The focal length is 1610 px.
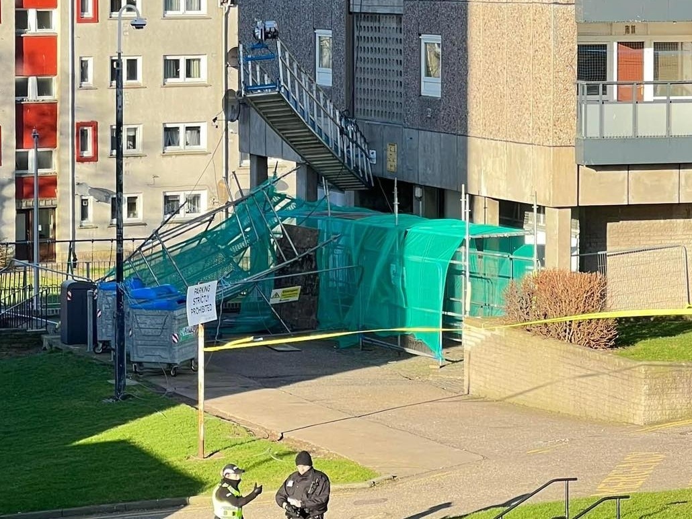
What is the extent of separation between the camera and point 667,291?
100 ft

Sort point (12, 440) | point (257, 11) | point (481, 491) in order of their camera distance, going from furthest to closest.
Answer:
1. point (257, 11)
2. point (12, 440)
3. point (481, 491)

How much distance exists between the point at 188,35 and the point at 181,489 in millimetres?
40463

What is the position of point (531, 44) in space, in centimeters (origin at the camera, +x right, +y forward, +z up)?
(331, 2874, 384)

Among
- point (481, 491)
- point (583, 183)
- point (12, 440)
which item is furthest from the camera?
point (583, 183)

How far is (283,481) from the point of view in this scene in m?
19.7

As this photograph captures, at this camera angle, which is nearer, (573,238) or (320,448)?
(320,448)

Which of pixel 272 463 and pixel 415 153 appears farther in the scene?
pixel 415 153

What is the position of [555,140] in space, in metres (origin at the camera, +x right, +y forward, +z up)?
(3.70, 28.43, 2.10)

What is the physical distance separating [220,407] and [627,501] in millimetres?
8619

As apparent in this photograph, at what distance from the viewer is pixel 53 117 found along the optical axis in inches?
2213

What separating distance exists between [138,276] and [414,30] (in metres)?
7.49

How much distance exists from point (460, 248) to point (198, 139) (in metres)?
31.6

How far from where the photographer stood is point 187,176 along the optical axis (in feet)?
193

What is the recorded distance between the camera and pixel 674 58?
100 ft

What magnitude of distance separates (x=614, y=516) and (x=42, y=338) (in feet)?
58.0

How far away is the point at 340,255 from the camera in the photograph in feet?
104

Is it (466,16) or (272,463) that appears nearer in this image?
(272,463)

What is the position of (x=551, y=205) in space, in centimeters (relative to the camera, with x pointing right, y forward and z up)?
(361, 2843, 95)

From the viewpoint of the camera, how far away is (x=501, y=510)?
17755 mm

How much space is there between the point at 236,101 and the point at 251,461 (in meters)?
22.3

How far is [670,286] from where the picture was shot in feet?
100

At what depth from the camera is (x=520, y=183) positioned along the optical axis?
29260 millimetres
